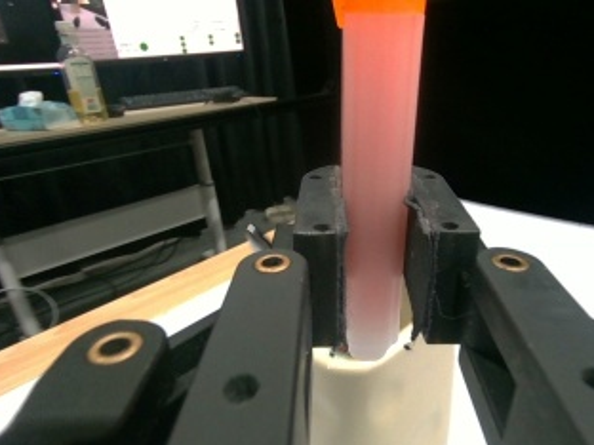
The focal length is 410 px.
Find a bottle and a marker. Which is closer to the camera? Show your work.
Bottle: pixel (79, 71), depth ≈ 105.9 cm
Marker: pixel (381, 23), depth ≈ 7.9 cm
Comparison: 7.9 < 105.9
Closer to the camera: marker
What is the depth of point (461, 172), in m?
1.02
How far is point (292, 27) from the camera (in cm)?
148.1
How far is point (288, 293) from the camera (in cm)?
6.9
